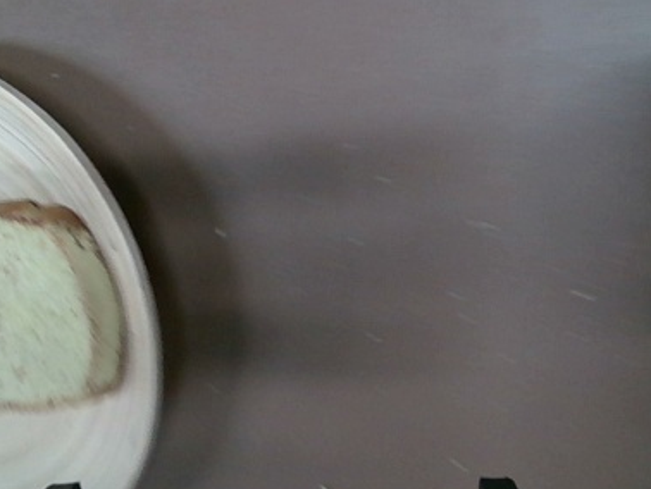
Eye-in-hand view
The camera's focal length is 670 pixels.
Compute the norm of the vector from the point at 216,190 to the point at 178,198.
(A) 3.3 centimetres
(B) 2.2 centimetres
B
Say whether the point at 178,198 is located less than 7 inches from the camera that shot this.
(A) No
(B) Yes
A
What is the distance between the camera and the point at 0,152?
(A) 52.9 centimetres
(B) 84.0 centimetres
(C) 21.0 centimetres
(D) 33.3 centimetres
D
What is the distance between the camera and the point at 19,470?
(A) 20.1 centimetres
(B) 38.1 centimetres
B
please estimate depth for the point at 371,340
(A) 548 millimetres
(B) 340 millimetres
B
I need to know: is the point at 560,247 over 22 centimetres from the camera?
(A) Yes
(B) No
A
